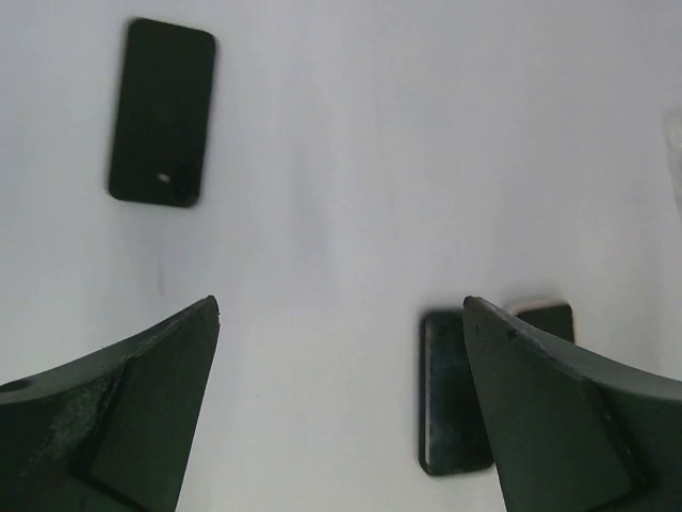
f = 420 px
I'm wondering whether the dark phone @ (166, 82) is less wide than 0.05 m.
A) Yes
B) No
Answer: B
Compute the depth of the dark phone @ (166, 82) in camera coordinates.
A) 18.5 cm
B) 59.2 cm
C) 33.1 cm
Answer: C
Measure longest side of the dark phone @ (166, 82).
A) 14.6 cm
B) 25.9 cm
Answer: A
